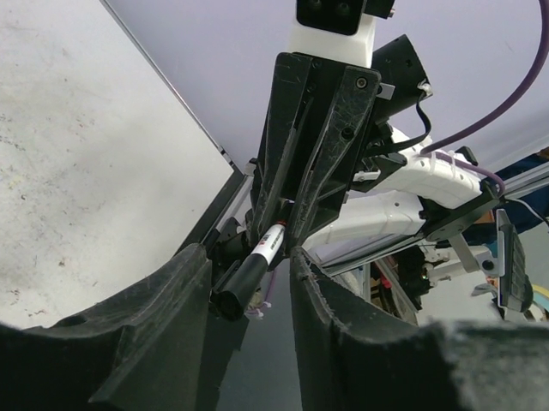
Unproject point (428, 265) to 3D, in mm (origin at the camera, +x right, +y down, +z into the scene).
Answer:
(581, 225, 1421)

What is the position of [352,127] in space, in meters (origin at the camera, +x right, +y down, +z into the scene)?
(0.047, -0.047, 0.227)

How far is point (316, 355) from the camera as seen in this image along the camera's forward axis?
0.072 m

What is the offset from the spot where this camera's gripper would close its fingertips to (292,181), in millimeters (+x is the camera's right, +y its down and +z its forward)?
(23, -35, 103)

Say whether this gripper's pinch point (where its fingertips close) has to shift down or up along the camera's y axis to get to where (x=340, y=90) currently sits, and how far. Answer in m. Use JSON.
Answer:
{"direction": "up", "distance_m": 0.089}

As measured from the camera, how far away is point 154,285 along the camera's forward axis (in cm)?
9.6

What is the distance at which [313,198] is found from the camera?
21.0 cm

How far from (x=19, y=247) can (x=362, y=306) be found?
38.8 cm

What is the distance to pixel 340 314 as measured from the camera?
0.079 meters

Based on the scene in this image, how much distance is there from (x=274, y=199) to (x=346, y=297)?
124 mm

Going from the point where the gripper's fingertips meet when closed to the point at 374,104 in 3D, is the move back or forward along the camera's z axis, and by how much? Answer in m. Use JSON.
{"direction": "forward", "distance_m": 0.099}

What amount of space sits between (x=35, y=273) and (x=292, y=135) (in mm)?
305

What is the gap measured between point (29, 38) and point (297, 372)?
0.655 m

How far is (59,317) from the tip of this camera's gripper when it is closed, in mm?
309

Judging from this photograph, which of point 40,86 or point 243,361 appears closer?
point 40,86

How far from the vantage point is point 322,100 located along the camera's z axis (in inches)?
9.66

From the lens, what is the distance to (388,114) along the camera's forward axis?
12.64 inches

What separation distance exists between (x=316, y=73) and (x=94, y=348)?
226 mm

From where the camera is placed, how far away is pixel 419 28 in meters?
0.669

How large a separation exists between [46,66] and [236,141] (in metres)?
0.414

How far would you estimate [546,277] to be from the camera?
2.398m

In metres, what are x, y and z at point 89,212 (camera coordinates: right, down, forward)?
(-0.227, 0.009, 0.445)

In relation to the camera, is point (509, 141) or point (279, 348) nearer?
point (279, 348)

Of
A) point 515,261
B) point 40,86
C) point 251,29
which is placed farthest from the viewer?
point 251,29

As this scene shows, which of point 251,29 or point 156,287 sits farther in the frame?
point 251,29

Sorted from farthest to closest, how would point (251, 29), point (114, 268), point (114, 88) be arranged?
point (251, 29) > point (114, 88) > point (114, 268)

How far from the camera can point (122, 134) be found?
0.555 metres
